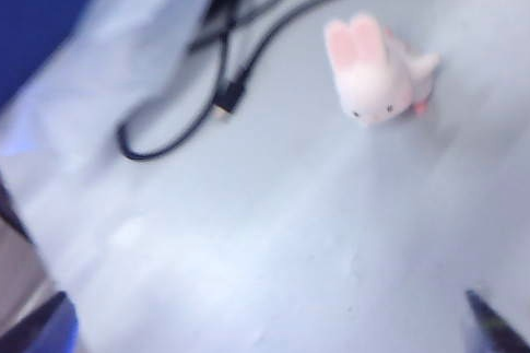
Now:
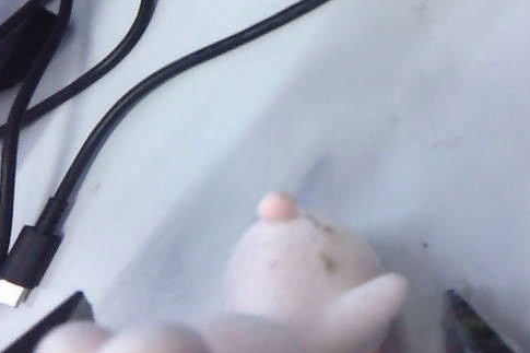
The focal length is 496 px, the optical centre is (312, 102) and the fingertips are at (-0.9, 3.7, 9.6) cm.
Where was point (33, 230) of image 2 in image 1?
[233, 82]
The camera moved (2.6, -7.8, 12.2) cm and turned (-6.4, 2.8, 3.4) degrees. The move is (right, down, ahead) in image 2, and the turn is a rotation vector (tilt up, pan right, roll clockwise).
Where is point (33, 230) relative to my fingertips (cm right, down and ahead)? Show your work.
In image 1: (233, 82)
Lens distortion: small
Corrected for the turn = (233, 82) rotated by (6.4, -2.8, -3.4) degrees = (204, 31)
Disparity in y = 31 − 230 = -199 px
Pixels from centre = 31 − 102 = -71 px
Depth = (focal length × move down − pixels from centre × move ahead) / disparity = (496 × (-7.8) − (-71) × 12.2) / (-199) = (-3868.8 − (-866.2)) / (-199) = -3002.6 / (-199) = 15.1 cm
Right of the camera = (x − centre x) × depth / focal length = (33 − 312) × 15.1 / 496 = -8.5 cm
Down from the camera = (y − centre y) × depth / focal length = (230 − 102) × 15.1 / 496 = 3.9 cm
Offset = (right, down, depth) − fingertips = (-8.5, 3.9, 15.1) − (-0.9, 3.7, 9.6) = (-7.6, 0.2, 5.5) cm
Between the fingers? no
